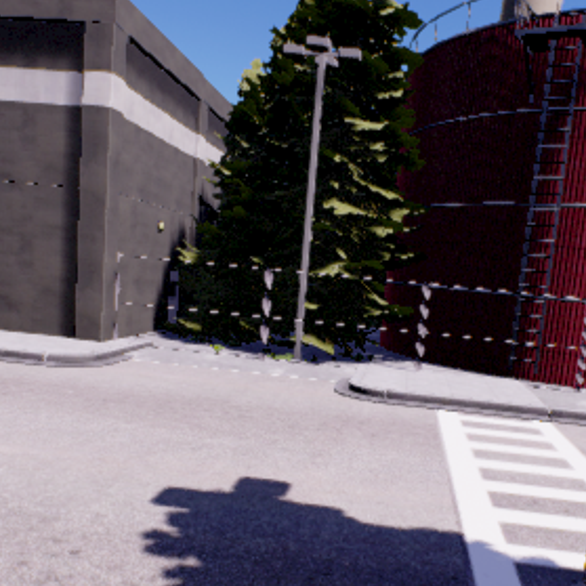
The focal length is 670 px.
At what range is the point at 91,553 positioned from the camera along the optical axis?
7090 millimetres

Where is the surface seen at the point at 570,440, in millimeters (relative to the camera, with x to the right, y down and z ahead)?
(6289, 3344, 14506)

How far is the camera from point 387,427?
14368 millimetres

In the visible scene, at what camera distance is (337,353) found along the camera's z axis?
86.2 ft

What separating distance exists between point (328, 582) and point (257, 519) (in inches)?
73.1

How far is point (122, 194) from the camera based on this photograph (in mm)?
24236

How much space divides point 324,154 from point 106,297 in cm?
875

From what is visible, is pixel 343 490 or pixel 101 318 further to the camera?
pixel 101 318

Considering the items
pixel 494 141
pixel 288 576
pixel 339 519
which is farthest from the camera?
pixel 494 141

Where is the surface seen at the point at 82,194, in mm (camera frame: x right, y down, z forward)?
(-6683, -3023, 22769)

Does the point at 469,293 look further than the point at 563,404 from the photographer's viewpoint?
Yes

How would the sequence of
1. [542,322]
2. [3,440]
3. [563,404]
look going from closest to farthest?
[3,440] < [563,404] < [542,322]

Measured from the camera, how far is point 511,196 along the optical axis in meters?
23.7

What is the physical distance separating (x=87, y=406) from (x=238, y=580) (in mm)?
8420

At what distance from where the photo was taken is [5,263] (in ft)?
77.2

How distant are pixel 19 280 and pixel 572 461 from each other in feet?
60.8

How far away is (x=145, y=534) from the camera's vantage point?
7.69 m

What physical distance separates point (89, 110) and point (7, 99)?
9.51 feet

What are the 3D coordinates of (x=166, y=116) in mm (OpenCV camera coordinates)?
(-4827, -6718, 27884)

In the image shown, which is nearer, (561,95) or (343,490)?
(343,490)

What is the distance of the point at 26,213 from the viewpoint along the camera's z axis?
23353 mm

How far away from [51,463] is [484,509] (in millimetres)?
6512

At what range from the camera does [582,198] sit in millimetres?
22289
